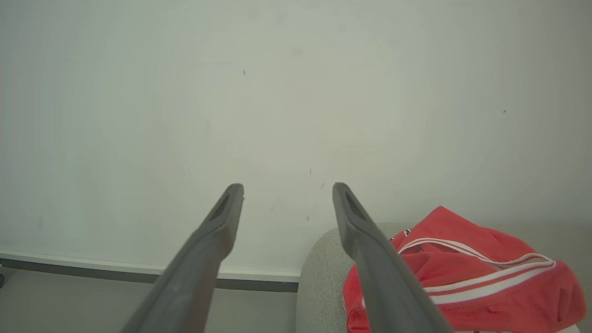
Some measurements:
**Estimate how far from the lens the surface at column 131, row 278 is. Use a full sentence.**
The distance between the lens and the surface at column 131, row 278 is 25.0 inches.

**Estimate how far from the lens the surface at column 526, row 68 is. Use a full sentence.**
The distance between the lens and the surface at column 526, row 68 is 16.5 inches.

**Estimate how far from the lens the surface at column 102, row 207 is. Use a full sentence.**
The distance between the lens and the surface at column 102, row 207 is 21.9 inches.

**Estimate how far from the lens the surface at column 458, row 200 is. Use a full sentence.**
The distance between the lens and the surface at column 458, row 200 is 21.0 inches.

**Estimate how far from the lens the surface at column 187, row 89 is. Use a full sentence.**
The distance between the lens and the surface at column 187, row 89 is 17.7 inches.

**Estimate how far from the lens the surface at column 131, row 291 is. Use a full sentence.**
The distance between the lens and the surface at column 131, row 291 is 24.2 inches.

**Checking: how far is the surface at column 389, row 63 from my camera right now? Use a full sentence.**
The surface at column 389, row 63 sits 16.8 inches from the camera.

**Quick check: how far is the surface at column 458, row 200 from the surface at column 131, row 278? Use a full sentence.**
The straight-line distance between the surface at column 458, row 200 and the surface at column 131, row 278 is 36.1 inches.

